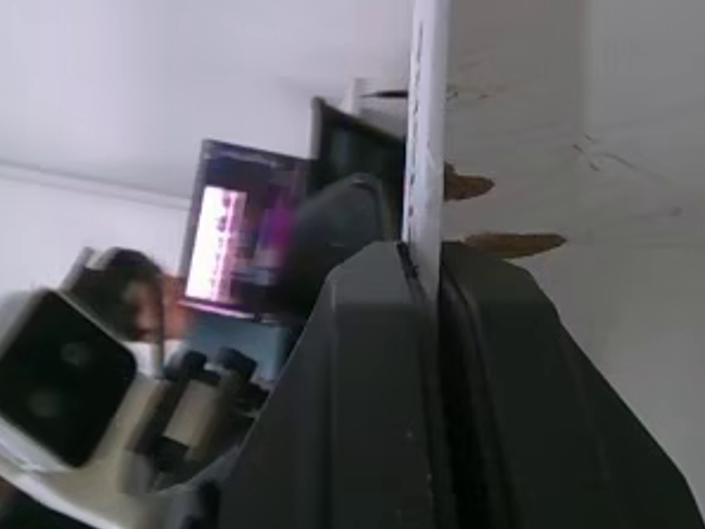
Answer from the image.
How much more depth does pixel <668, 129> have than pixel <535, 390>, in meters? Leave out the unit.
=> 0.052
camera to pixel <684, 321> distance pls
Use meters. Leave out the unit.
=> 0.126
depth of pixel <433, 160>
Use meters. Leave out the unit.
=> 0.096
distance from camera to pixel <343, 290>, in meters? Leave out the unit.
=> 0.084
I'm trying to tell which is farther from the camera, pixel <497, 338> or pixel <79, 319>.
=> pixel <79, 319>
